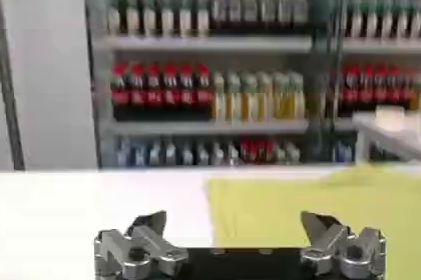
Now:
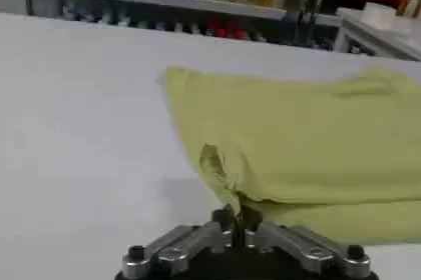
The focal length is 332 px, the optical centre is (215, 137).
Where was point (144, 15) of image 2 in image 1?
[188, 142]
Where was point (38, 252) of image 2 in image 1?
out of view
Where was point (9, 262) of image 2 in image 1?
out of view
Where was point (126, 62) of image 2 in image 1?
[183, 202]
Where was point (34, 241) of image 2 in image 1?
out of view
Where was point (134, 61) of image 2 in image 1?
[188, 200]
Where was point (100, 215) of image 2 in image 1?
out of view
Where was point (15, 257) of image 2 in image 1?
out of view
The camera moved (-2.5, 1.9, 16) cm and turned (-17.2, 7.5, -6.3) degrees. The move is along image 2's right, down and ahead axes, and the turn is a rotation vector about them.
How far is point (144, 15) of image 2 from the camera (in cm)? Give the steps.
Match in image 1: (188, 142)
Lens distortion: small
Corrected for the turn = (188, 142) rotated by (17.2, -7.5, 6.3) degrees = (146, 33)
Shift in y = 33 - 15 = 18 px
Pixels from centre = 33 - 137 = -104 px
Depth = (focal length * move down - pixels from centre * move ahead) / shift = (332 * 1.9 - (-104) * 16) / 18 = (630.8 - (-1664)) / 18 = 2294.8 / 18 = 127.5 cm
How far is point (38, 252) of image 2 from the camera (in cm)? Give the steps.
Match in image 1: out of view, so can't triangulate
Estimated depth: about 17.6 cm
